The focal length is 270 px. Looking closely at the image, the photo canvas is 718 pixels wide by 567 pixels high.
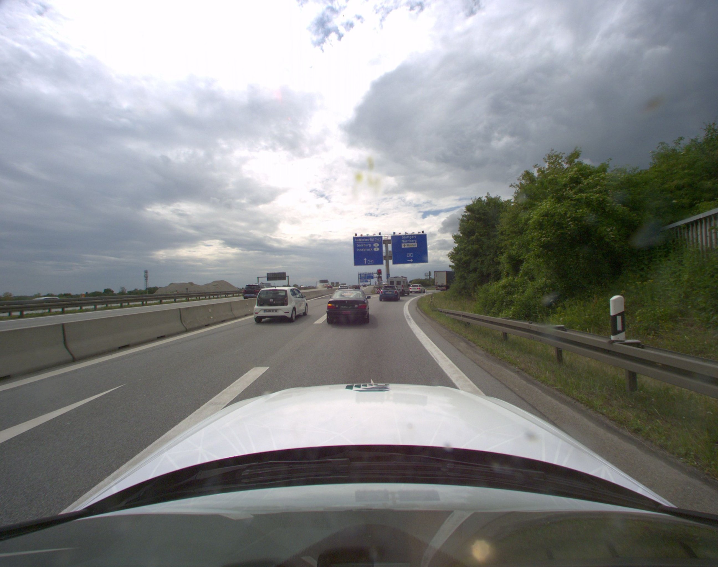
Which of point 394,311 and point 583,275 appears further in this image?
point 394,311

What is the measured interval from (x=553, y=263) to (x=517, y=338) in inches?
232

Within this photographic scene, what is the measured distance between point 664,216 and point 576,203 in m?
2.75

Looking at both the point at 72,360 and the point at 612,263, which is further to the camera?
the point at 612,263

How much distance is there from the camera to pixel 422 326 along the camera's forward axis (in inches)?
380

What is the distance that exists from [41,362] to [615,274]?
1564 cm

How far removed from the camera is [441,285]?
54.2m

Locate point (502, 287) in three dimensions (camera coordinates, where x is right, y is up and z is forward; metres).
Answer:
(6.68, -0.25, 12.95)

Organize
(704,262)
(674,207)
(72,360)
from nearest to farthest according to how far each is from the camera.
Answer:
(704,262) < (72,360) < (674,207)

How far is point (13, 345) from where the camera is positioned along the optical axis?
486 centimetres

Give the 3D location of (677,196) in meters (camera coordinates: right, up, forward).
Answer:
(10.83, 2.91, 9.28)

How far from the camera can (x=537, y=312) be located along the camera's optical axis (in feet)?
32.8

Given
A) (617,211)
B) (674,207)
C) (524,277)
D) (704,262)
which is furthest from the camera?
(524,277)

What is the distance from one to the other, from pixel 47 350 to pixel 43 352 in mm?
63

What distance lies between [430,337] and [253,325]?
260 inches

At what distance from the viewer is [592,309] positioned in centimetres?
802

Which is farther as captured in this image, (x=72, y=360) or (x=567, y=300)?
(x=567, y=300)

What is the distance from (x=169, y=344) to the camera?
7241mm

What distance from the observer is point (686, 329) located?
5129 millimetres

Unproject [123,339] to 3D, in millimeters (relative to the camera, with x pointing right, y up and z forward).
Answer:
(-6199, -1453, 6929)

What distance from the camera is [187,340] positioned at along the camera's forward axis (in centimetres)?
762

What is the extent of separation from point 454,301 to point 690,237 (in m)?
15.7

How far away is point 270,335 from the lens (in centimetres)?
830
